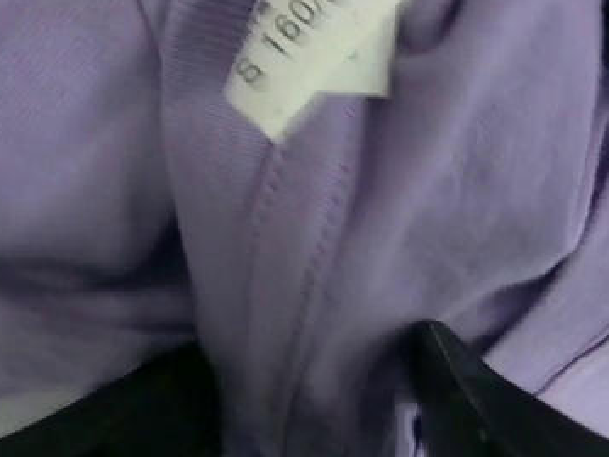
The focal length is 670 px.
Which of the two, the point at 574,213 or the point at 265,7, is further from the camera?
the point at 574,213

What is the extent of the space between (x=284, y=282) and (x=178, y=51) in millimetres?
37

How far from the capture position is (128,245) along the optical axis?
0.334 ft

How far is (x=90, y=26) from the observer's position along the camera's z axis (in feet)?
0.283

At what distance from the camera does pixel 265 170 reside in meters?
0.098

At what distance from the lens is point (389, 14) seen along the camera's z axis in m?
0.092

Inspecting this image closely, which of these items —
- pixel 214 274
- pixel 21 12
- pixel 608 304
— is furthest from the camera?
pixel 608 304

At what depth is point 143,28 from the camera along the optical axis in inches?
3.51

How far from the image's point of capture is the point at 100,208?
96mm

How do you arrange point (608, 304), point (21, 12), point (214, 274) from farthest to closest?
point (608, 304)
point (214, 274)
point (21, 12)

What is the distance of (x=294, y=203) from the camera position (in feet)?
0.323

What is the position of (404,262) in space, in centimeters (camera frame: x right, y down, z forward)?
(1.7, 0.6, 10.9)

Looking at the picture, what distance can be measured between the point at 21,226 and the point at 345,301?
4.8 cm

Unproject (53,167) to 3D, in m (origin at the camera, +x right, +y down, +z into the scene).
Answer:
(-0.033, -0.008, 0.090)

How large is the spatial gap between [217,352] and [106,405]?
22 mm

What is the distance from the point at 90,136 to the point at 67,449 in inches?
1.59

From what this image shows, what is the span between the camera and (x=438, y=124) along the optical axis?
3.89 inches

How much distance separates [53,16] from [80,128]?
1.4 centimetres

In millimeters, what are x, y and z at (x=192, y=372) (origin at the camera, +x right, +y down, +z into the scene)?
(-19, 25, 116)

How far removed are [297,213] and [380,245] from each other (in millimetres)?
14

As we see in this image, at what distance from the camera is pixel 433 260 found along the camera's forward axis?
11.3 cm

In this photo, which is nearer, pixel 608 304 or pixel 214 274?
pixel 214 274

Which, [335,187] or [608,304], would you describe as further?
[608,304]
